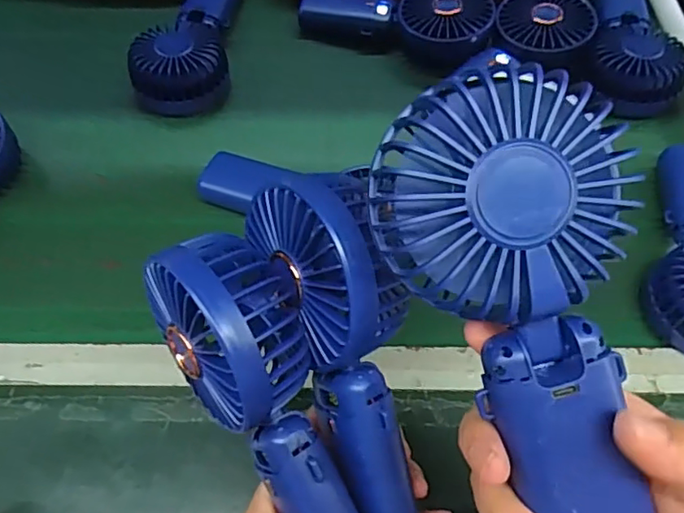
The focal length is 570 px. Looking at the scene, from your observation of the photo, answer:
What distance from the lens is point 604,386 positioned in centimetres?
20.1

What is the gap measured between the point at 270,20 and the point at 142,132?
186mm

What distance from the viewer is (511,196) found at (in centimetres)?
18.2

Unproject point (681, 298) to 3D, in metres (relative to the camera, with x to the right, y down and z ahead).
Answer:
(0.229, 0.029, 0.401)

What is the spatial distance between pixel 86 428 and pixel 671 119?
0.544 metres

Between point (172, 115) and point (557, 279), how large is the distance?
409 millimetres

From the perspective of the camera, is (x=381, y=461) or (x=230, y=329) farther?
(x=381, y=461)

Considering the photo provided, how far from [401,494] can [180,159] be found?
0.348m

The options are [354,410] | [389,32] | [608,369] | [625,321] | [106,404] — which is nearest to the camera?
[608,369]

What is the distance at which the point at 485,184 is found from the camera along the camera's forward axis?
182 millimetres

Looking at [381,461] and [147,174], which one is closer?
[381,461]

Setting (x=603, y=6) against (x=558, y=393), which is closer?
(x=558, y=393)

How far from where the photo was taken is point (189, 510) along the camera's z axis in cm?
34.9

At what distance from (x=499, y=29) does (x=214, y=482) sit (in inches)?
17.63

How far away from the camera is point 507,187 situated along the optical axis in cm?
18.2

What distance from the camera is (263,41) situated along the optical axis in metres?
0.574

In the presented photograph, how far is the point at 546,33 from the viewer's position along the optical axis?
52.6 cm

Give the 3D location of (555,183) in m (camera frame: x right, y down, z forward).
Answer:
(0.066, -0.023, 0.183)

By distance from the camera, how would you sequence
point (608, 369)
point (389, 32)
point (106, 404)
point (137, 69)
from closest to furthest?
1. point (608, 369)
2. point (106, 404)
3. point (137, 69)
4. point (389, 32)

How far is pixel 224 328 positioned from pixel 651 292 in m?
0.338

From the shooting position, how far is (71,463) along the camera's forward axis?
354 millimetres

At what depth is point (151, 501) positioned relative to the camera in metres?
0.349

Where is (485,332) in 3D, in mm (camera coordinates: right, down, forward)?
(54, 29, 221)
